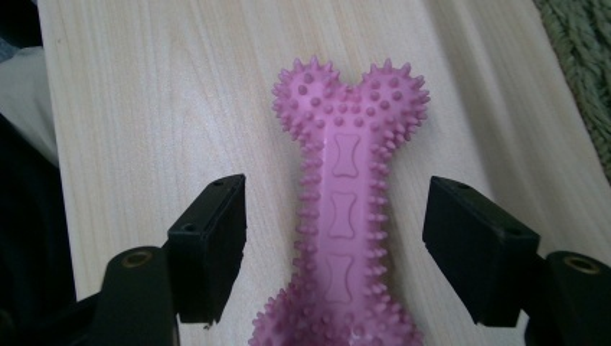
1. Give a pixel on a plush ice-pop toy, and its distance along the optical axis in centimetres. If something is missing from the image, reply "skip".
skip
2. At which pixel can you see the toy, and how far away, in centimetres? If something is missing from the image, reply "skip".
column 345, row 216, 10.7 cm
